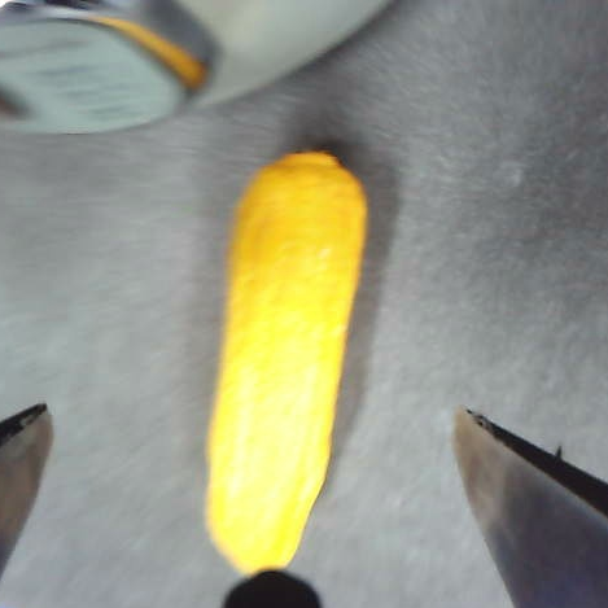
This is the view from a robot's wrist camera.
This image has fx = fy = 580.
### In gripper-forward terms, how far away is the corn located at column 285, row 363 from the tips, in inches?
Looks like 1.6 in.

